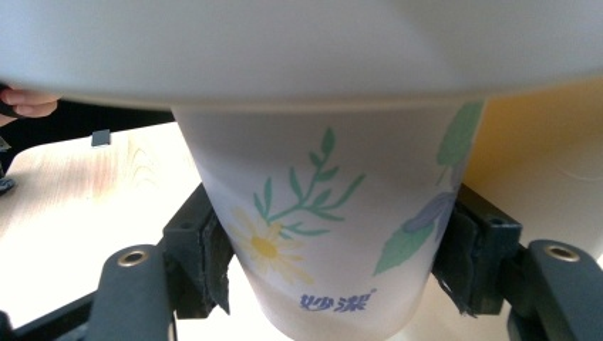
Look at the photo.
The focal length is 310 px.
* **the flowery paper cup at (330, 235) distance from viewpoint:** 6 centimeters
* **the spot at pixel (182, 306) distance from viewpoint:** 7 centimeters
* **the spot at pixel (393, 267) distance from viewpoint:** 7 centimeters
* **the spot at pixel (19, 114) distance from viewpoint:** 27 centimeters
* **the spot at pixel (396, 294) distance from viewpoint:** 7 centimeters
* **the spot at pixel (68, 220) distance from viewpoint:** 26 centimeters
